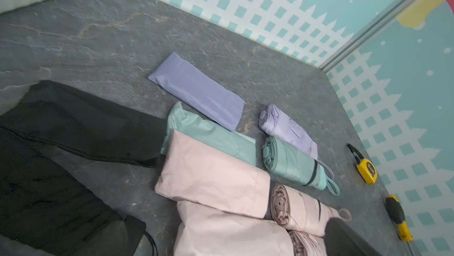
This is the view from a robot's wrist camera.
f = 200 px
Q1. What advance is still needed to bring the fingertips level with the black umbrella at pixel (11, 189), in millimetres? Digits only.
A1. 64

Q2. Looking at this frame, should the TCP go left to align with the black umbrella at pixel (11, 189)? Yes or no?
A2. Yes

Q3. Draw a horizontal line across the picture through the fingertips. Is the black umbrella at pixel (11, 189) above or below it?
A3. Above

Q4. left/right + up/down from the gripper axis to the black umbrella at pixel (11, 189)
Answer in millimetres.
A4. left: 178 / down: 36

